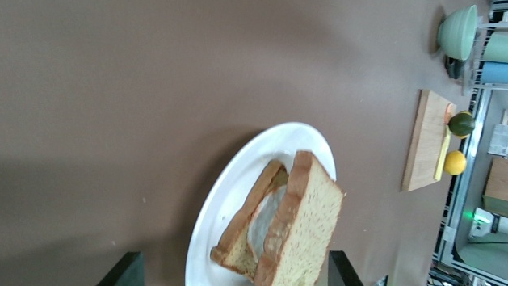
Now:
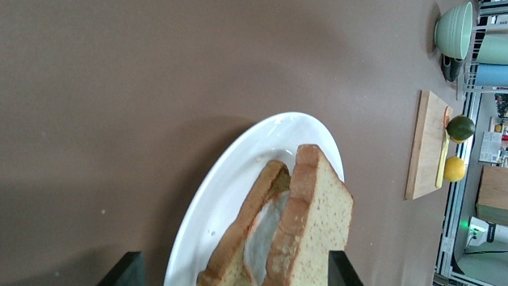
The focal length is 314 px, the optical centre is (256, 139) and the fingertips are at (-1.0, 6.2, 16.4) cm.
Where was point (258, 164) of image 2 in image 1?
[262, 163]
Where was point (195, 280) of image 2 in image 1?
[209, 253]
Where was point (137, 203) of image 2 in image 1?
[168, 194]
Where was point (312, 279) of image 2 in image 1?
[300, 256]
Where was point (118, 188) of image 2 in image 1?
[154, 182]
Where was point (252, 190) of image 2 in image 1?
[256, 184]
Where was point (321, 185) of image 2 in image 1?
[312, 183]
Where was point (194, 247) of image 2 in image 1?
[209, 228]
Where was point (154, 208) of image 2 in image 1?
[180, 197]
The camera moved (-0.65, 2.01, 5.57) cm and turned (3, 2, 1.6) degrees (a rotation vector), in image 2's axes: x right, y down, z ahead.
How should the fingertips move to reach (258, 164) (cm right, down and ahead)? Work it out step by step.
In image 1: (262, 163)
Lens distortion: small
Without the rotation = (262, 163) rotated by (-3, -2, -1.6) degrees = (252, 180)
Parallax in y = 180 - 164 = 16 px
Pixels from centre = 180 - 139 = 41 px
Depth = (focal length * move down - pixels from centre * move ahead) / parallax = (314 * 2.01 - 41 * 5.57) / 16 = (631.14 - 228.37) / 16 = 402.77 / 16 = 25.2 cm
Right of the camera = (x - centre x) * depth / focal length = (258 - 256) * 25.2 / 314 = 0.2 cm
Down from the camera = (y - centre y) * depth / focal length = (164 - 139) * 25.2 / 314 = 2.0 cm
Offset = (right, down, depth) - fingertips = (0.2, 2.0, 25.2) - (-1.0, 6.2, 16.4) = (1.2, -4.2, 8.8) cm
Would the fingertips close on that exact spot? no
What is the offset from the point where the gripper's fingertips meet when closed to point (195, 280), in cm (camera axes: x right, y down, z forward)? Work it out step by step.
In image 1: (209, 253)
Lens distortion: small
Without the rotation = (209, 253) rotated by (-3, -2, -1.6) degrees = (200, 274)
Parallax in y = 274 - 280 = -6 px, too small to triangulate
Estimated depth ~ 20.8 cm
Right of the camera = (x - centre x) * depth / focal length = (195 - 256) * 20.8 / 314 = -4.0 cm
Down from the camera = (y - centre y) * depth / focal length = (280 - 139) * 20.8 / 314 = 9.3 cm
Offset = (right, down, depth) - fingertips = (-4.0, 9.3, 20.8) - (-1.0, 6.2, 16.4) = (-3.0, 3.1, 4.4) cm
Would the fingertips close on that exact spot? no
